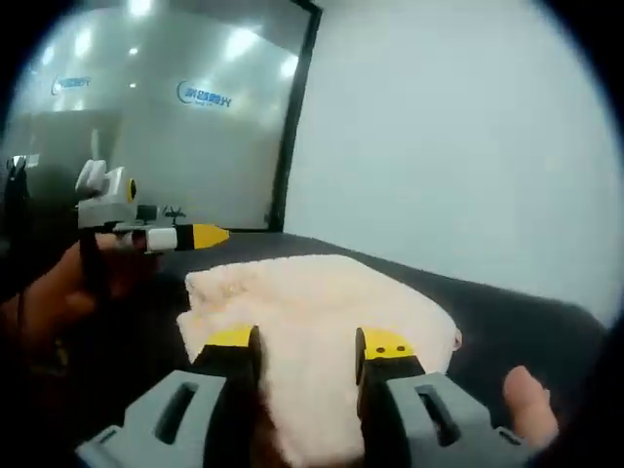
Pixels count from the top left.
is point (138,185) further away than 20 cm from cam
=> yes
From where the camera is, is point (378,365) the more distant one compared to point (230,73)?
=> no
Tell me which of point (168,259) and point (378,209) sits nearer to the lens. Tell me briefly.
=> Point (168,259), by the look of it.
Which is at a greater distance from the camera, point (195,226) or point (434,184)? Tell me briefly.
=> It would be point (434,184).
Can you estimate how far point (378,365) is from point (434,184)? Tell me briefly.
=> About 56.3 cm.
